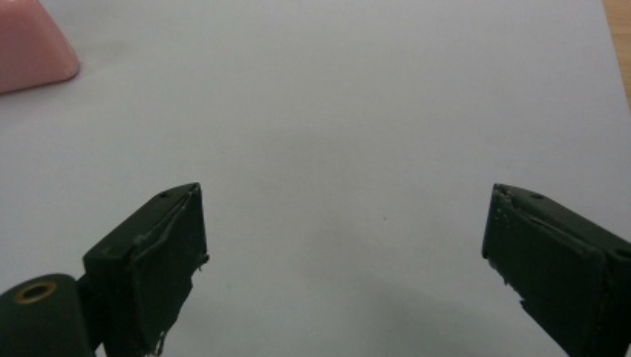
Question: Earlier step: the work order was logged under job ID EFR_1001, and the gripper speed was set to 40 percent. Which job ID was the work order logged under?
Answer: The work order was logged under job ID EFR_1001.

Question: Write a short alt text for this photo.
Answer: Gripper above a white surface

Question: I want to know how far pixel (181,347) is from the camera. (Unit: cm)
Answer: 12.2

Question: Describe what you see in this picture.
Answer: Two dark gripper fingers are spread apart over a mostly bare white surface, with part of a pink object in the top left corner and a strip of wood-like surface at the top right.

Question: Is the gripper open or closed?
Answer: Open

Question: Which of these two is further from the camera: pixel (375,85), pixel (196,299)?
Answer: pixel (375,85)

